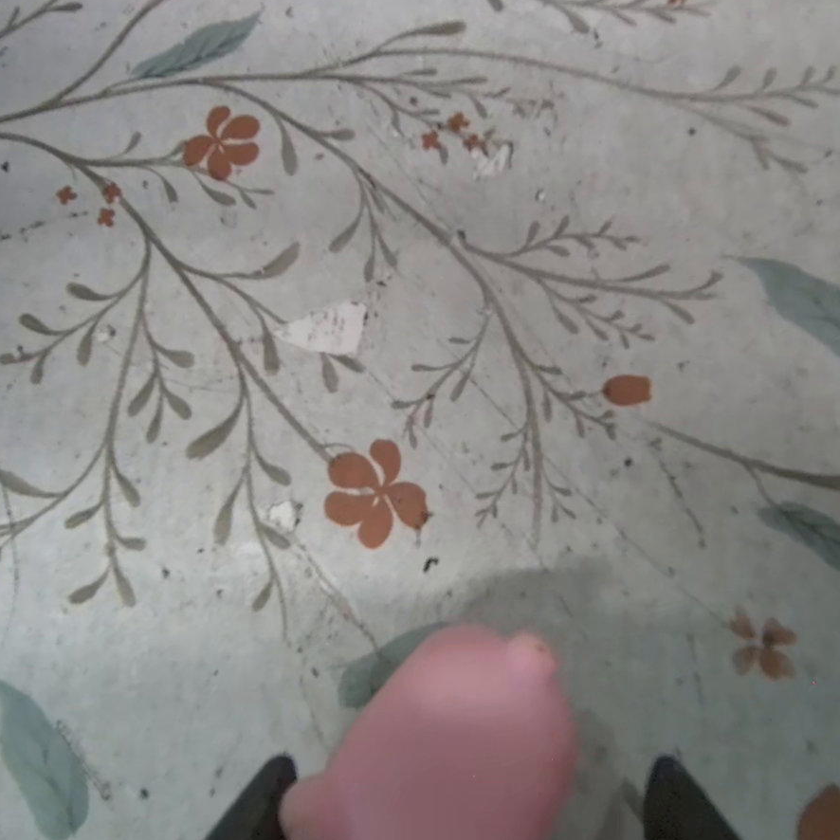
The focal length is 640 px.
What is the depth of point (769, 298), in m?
0.113
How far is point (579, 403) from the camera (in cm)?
11.4
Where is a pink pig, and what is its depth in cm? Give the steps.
Location: (421, 827)
Edges: (333, 756), (547, 838)
Size in pixels = √((547 - 333)² + (838 - 756)²) = 229 px
Actual size ≈ 3.0 cm
Depth = focal length · actual size / size in pixels = 640 · 3.0 / 229 = 8.4 cm
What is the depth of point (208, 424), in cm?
12.0
